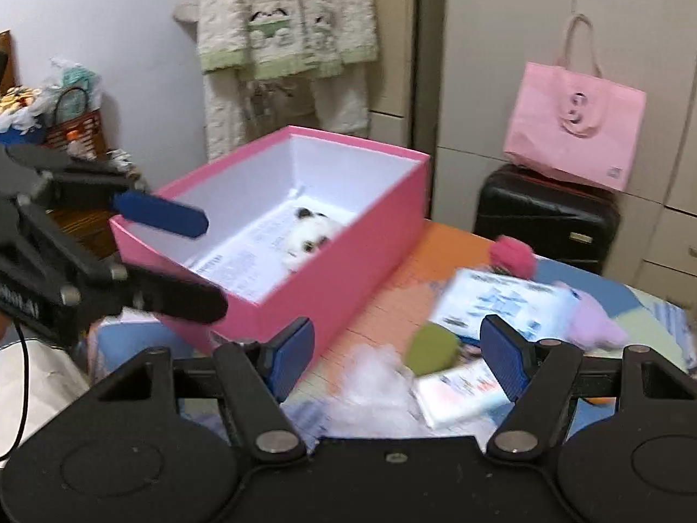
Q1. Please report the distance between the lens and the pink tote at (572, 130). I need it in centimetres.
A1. 88.1 cm

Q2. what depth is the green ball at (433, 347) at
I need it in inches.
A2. 12.7 in

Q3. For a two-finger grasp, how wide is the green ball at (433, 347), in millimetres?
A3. 41 mm

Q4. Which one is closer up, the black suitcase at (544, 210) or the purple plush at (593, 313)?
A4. The purple plush

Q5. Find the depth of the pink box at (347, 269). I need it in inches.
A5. 13.7 in

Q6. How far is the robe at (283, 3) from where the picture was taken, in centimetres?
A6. 91.9 cm

